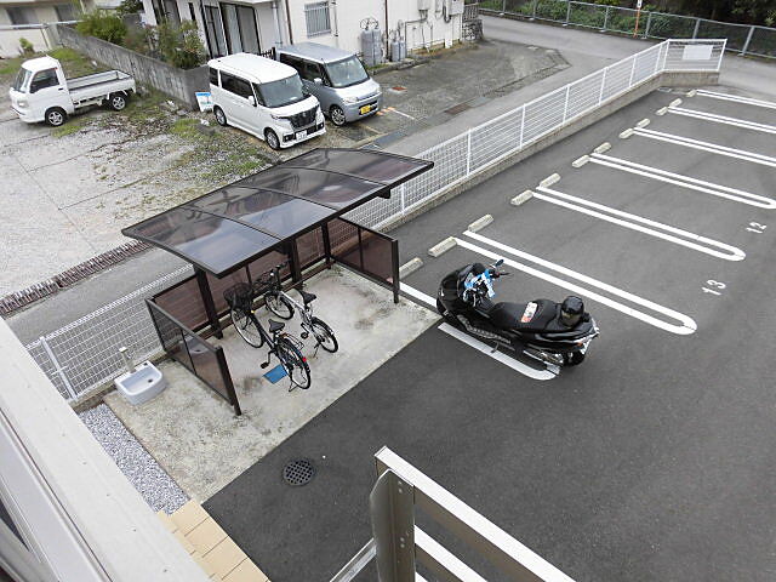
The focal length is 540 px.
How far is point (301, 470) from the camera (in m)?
5.534
